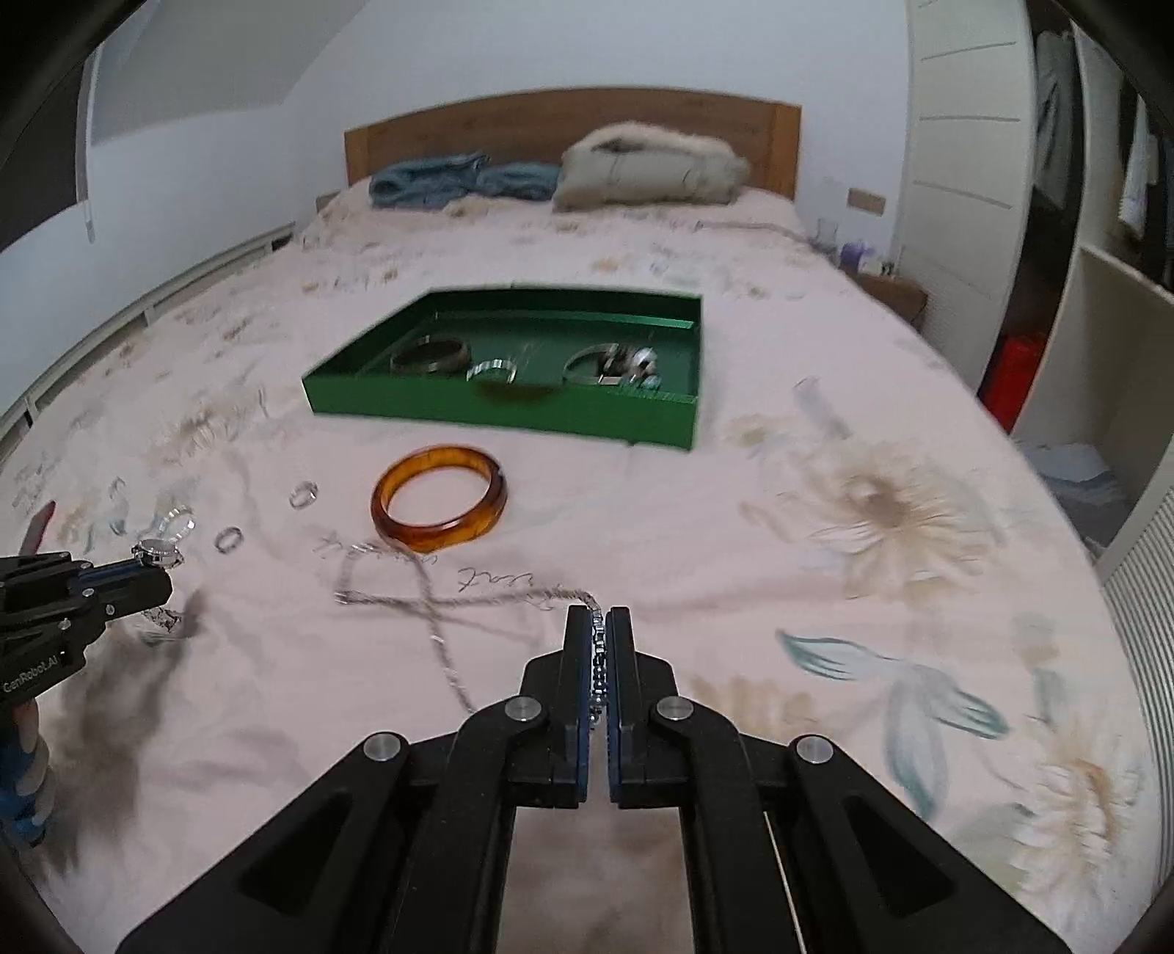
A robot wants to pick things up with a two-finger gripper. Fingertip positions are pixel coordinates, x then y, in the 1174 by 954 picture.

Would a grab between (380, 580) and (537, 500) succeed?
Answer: No

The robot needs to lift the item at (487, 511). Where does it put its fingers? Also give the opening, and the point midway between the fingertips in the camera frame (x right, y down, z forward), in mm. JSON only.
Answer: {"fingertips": [[361, 523], [512, 470]], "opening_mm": 90, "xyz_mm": [-88, -2, 236]}

